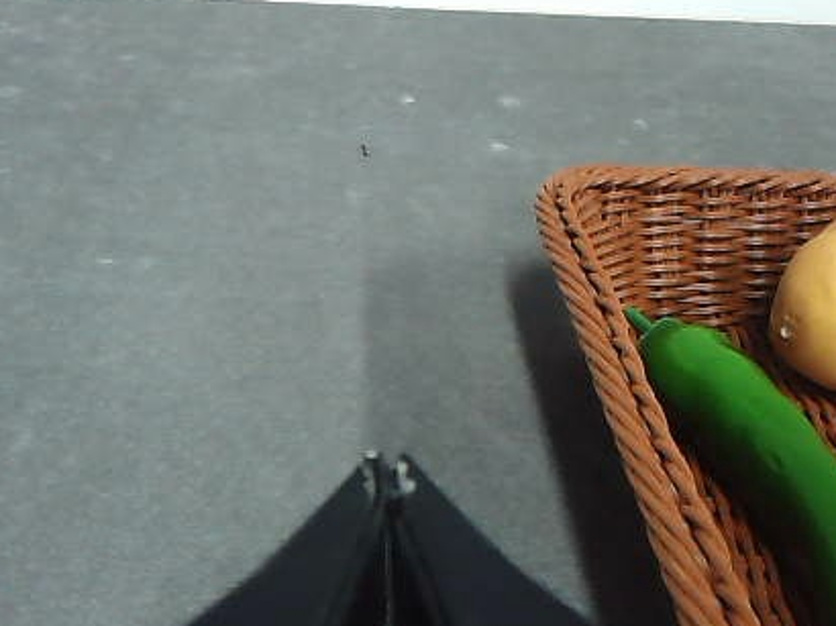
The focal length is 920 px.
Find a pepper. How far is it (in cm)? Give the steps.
Pixel: (771, 470)
Opposite edges: (740, 505), (833, 449)
Apparent span = √((833 - 740)² + (505 - 449)²) = 109 px
Physical span ≈ 3.1 cm
Depth = focal length × physical span / apparent span = 920 × 3.1 / 109 = 26.2 cm
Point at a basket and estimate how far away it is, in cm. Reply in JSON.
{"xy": [598, 321], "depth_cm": 27.0}
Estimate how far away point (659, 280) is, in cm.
36.2
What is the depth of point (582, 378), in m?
0.35
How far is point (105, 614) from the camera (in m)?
0.25
